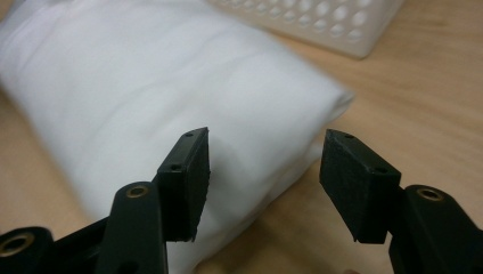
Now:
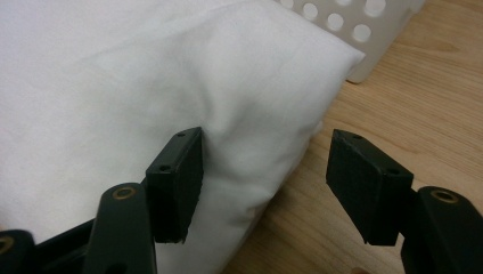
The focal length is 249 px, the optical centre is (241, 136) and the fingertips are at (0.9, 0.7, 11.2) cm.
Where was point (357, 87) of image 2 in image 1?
[360, 63]
